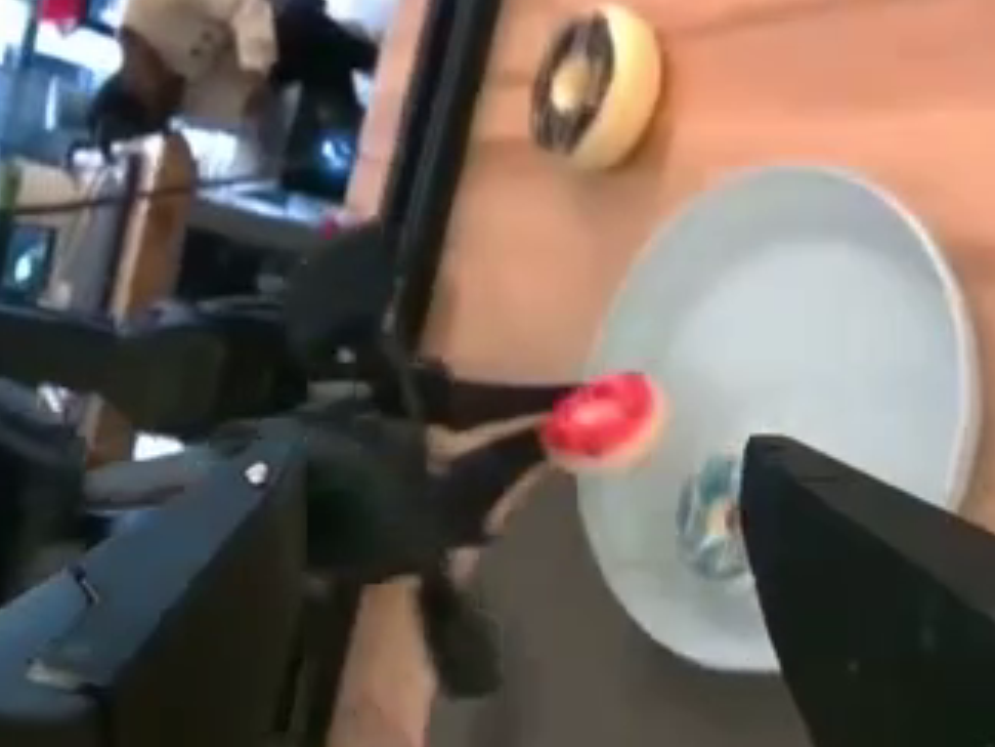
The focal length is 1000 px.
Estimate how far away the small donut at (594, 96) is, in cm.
46.8
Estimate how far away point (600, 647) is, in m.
0.435
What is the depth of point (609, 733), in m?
0.418
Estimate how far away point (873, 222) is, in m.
0.344
